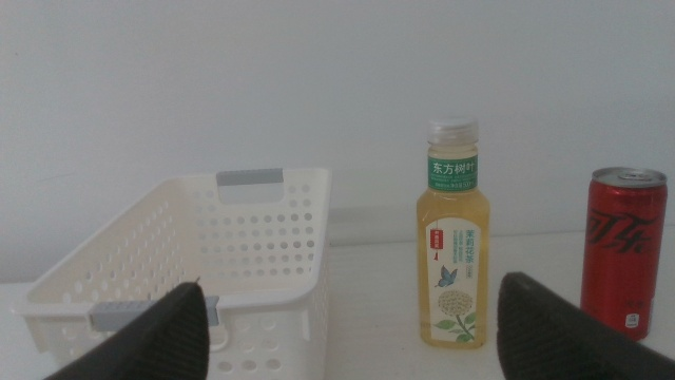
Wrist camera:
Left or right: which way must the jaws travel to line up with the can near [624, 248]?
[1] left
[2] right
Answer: 2
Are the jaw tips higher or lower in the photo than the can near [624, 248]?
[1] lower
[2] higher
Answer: 1
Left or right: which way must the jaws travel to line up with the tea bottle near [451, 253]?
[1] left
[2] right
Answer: 2
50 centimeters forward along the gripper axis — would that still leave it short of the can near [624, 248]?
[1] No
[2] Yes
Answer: 1
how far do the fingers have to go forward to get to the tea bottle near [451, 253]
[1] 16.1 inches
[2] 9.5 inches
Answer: 2
